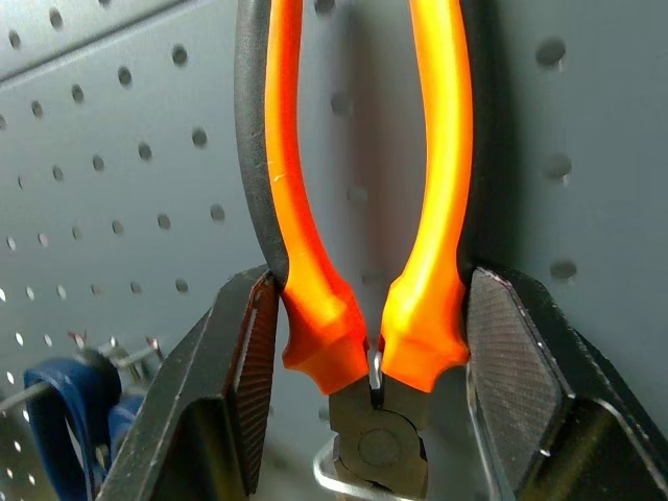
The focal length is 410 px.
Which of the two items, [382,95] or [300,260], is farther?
[382,95]

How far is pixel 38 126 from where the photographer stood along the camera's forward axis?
0.529 feet

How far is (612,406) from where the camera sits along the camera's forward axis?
0.06 metres

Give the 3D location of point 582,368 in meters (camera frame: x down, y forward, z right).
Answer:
(0.018, 0.061, 0.038)

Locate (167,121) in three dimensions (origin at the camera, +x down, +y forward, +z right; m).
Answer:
(-0.042, 0.135, -0.053)

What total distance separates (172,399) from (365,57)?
0.301ft

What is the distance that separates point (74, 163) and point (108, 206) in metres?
0.02

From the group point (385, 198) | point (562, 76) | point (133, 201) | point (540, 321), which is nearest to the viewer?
point (540, 321)

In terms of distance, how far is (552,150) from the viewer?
0.10m

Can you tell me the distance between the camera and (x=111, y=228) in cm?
15.9

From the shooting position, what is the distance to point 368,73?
4.22 inches

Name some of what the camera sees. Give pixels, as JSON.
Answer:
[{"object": "thin metal wire hook", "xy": [340, 482]}]

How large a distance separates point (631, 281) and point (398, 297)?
0.196ft

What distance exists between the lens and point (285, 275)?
84 mm

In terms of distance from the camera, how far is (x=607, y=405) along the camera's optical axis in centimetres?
5.7

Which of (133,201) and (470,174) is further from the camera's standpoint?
(133,201)

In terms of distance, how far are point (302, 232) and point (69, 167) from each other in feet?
0.41

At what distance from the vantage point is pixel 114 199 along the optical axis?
0.15 metres
